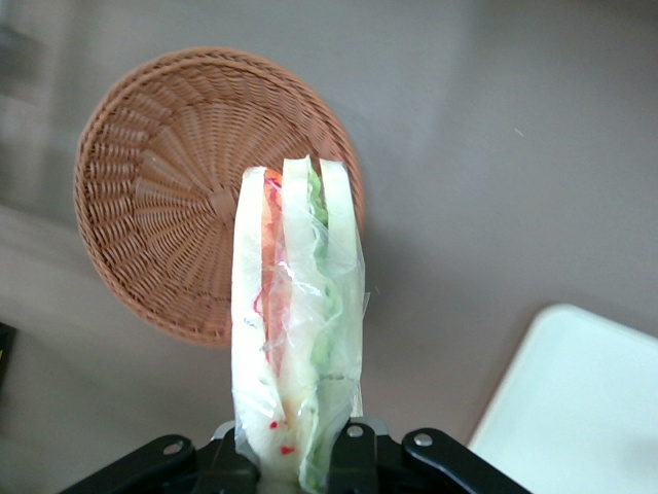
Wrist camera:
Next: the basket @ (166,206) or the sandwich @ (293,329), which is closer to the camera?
sandwich

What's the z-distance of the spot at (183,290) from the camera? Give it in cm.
45.5

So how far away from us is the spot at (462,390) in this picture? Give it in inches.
18.3

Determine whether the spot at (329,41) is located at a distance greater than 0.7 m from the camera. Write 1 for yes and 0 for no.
0

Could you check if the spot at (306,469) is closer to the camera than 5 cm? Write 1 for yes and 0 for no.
0

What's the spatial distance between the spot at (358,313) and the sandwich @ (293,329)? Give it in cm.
2.1

